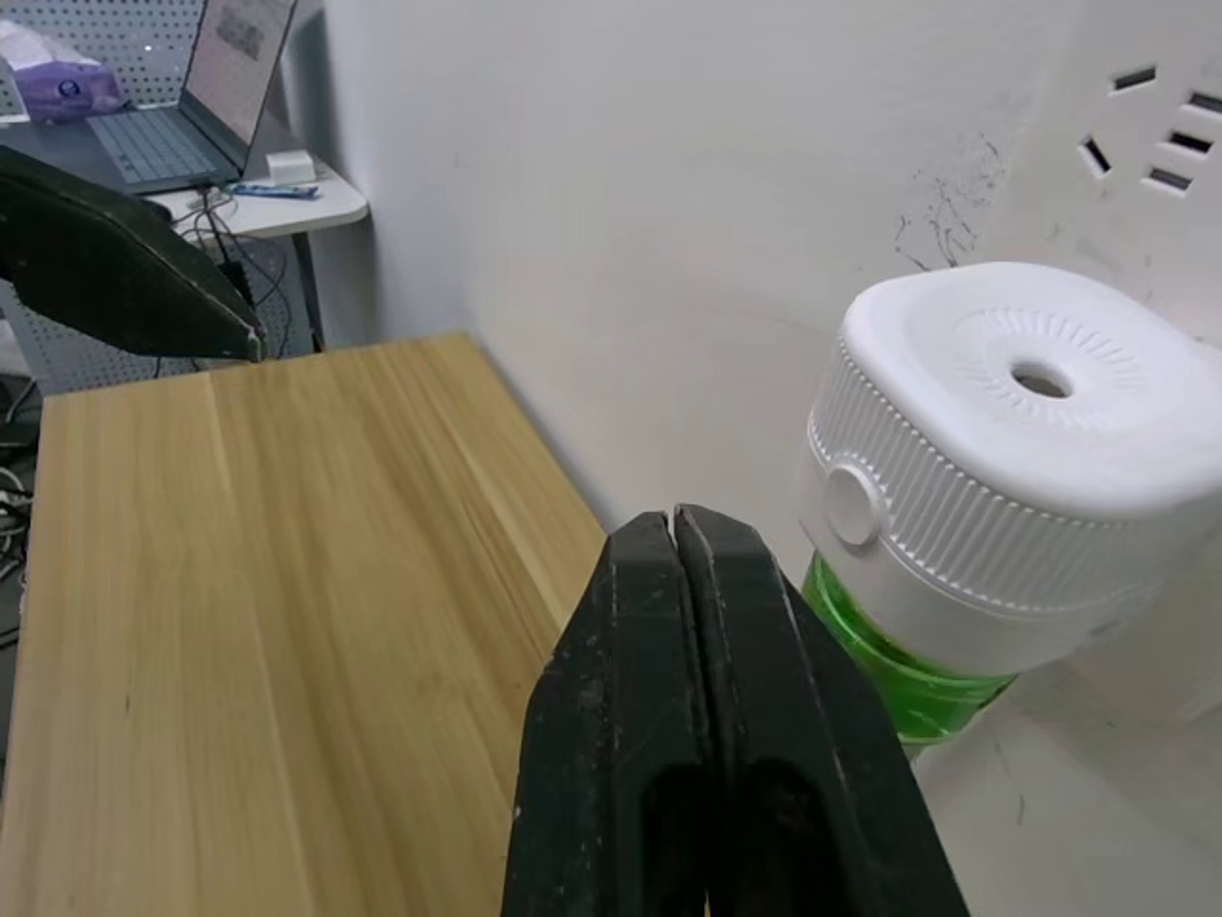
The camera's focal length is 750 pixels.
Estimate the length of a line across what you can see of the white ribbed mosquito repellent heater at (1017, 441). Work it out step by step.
Actual size ≈ 7.0 cm
Opposite edges: (806, 579), (1182, 335)
Size in the image = √((1182 - 806)² + (579 - 335)²) = 448 px
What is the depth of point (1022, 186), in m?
0.149
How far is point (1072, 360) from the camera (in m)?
0.109
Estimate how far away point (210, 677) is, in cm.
35.0
